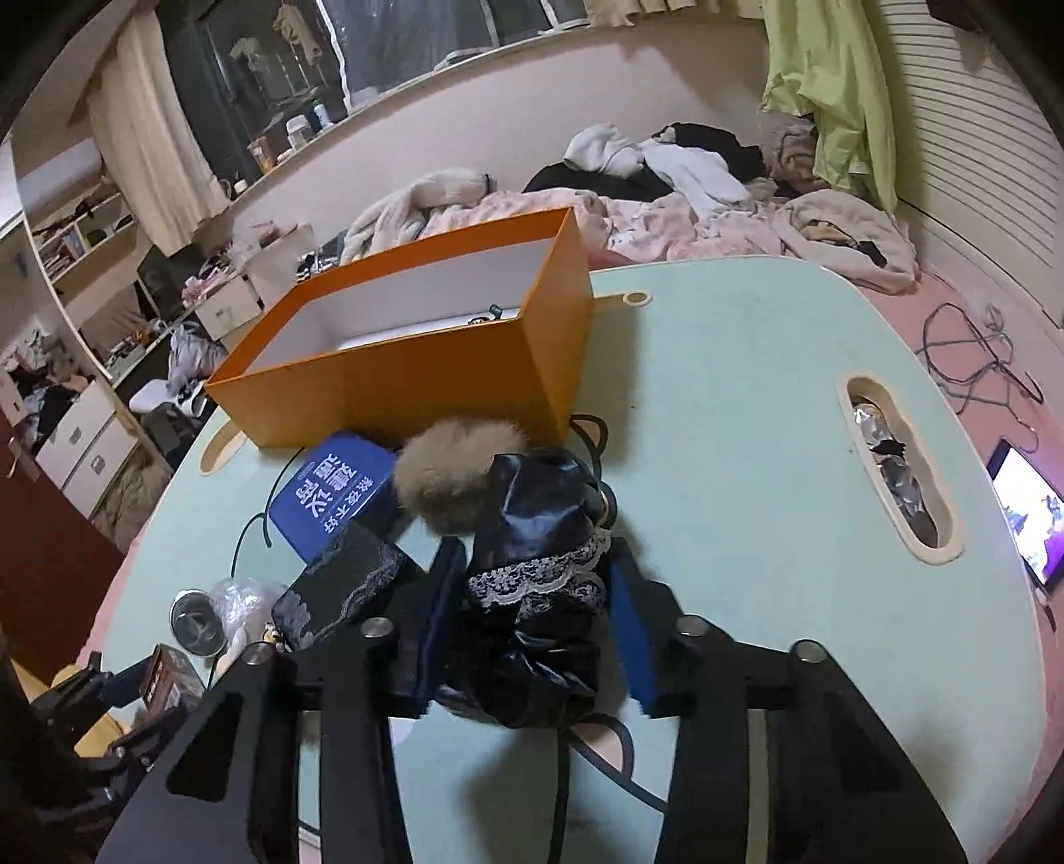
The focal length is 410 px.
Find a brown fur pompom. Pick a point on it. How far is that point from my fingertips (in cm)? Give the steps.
Where the fingertips would meet: at (532, 559), depth ≈ 12.9 cm
Brown fur pompom: at (456, 482), depth ≈ 14.9 cm
Ahead = object depth − fingertip depth = 14.9 − 12.9 = 2.0 cm
Right of the fingertips ≈ -2.8 cm
Down from the fingertips ≈ -2.3 cm
Straight-line distance = √(ahead² + right² + down²) = √(2.0² + (-2.8)² + (-2.3)²) = 4.1 cm
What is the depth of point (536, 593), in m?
0.10
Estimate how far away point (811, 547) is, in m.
0.12
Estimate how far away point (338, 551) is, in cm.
14.0
